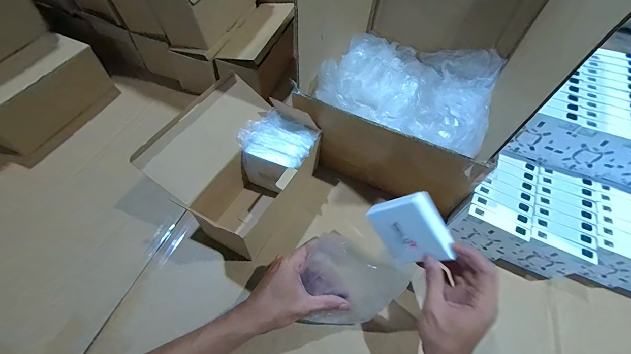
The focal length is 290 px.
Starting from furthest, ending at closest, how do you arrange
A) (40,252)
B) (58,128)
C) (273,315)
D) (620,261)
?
(58,128)
(40,252)
(620,261)
(273,315)

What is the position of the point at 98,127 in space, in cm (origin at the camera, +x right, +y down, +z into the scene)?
(-41.7, -9.5, 55.9)

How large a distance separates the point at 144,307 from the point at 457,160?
1.575 feet

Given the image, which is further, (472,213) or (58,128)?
(58,128)

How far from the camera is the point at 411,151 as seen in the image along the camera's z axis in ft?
1.385

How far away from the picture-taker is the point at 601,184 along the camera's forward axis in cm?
45.8

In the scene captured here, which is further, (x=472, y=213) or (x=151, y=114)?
(x=151, y=114)

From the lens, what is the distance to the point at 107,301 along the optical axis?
16.05 inches

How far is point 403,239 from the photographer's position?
374 millimetres

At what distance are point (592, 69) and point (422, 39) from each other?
279mm

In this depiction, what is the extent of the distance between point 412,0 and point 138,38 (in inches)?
21.95

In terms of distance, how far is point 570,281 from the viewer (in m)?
0.462

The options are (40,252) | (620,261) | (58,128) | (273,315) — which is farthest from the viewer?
(58,128)

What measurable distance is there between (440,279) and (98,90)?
2.273ft

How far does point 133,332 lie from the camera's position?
0.389m

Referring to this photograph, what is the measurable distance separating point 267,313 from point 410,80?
17.54 inches

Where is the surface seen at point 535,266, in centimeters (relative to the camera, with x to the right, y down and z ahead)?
(34.1, 13.9, 45.0)

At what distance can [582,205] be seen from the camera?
438mm

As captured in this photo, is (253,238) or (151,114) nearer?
(253,238)

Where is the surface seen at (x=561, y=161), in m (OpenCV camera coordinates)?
(0.392, -0.025, 0.462)

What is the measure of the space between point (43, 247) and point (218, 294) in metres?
0.294

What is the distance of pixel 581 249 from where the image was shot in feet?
1.299

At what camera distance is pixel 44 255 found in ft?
1.466
